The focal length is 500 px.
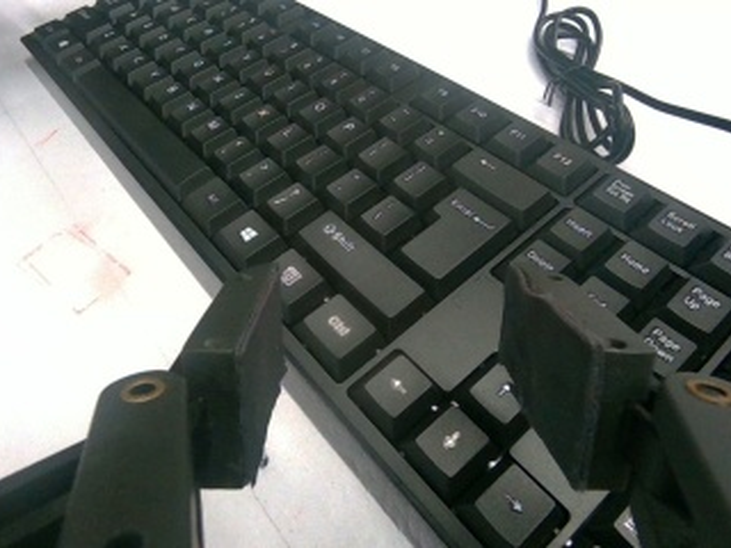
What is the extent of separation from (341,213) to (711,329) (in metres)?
0.111

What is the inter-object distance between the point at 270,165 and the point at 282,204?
21 millimetres

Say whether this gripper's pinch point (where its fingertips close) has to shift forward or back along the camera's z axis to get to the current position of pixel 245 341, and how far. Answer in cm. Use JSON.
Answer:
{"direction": "back", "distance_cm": 3.8}

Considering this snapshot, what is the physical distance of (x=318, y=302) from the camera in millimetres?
151

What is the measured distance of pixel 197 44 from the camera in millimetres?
243

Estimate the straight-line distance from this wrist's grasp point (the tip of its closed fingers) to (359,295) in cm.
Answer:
3.5

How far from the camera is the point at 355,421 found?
12.9cm

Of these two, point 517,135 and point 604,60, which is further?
point 604,60

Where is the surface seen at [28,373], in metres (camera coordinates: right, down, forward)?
(-0.111, 0.033, 0.159)

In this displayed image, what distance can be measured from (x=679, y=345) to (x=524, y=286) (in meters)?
0.068

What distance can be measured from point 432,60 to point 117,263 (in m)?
0.183

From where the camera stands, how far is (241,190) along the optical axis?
0.594ft

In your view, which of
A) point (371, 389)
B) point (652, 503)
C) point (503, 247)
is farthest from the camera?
point (503, 247)

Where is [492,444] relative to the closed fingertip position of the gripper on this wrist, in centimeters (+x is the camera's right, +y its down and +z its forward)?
(2.6, 3.5, 0.8)

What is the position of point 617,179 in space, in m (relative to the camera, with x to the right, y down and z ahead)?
(0.083, -0.031, 0.166)

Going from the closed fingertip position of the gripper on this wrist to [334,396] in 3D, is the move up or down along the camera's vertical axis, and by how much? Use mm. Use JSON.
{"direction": "down", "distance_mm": 27}

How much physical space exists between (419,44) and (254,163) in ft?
0.451

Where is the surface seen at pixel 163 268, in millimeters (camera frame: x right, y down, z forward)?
(-76, -2, 183)

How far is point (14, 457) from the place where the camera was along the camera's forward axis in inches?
5.60

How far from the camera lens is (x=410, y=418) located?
0.126m

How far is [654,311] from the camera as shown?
139 mm

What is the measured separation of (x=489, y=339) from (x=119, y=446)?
0.103 metres

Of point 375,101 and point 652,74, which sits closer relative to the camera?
point 375,101

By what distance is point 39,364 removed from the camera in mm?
161

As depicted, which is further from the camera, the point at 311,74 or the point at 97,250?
the point at 311,74

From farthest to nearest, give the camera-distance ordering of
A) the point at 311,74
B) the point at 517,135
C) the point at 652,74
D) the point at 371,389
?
the point at 652,74, the point at 311,74, the point at 517,135, the point at 371,389

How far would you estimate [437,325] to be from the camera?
0.143 m
